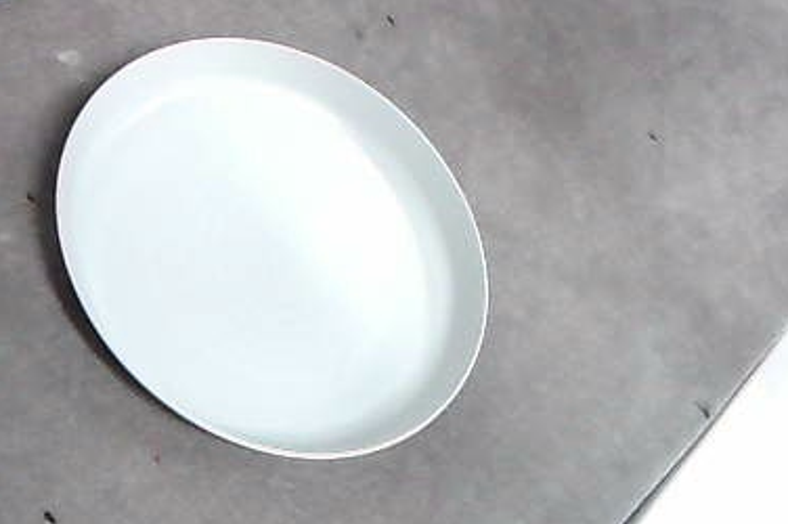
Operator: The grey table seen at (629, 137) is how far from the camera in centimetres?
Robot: About 53 centimeters from the camera.
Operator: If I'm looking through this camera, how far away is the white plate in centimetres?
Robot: About 40 centimeters.
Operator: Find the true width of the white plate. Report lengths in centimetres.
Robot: I'd say 19 centimeters.
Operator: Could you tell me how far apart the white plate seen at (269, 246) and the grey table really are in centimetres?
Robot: I get 25 centimeters.
